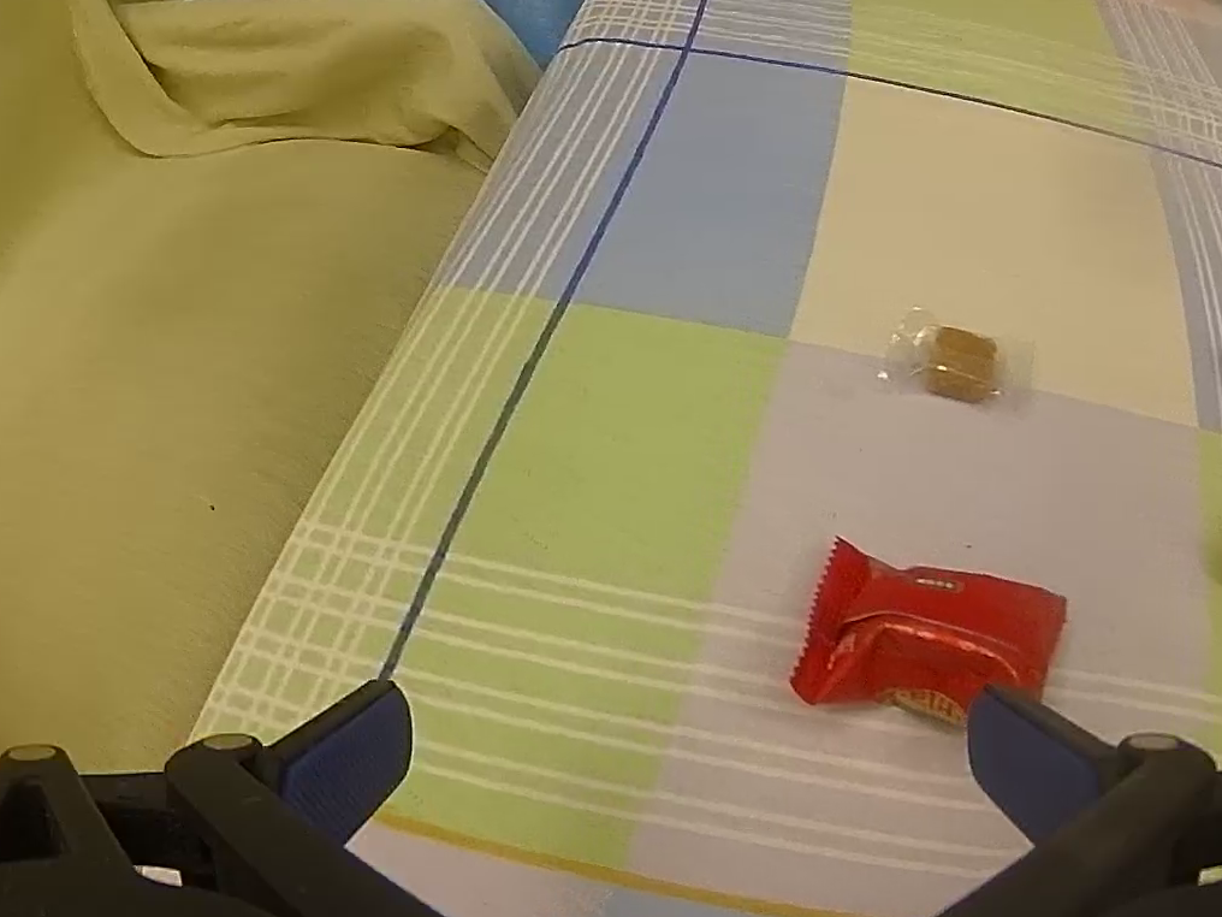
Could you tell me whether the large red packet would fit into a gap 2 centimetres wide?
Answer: No
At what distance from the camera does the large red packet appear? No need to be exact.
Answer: I'd estimate 20 centimetres.
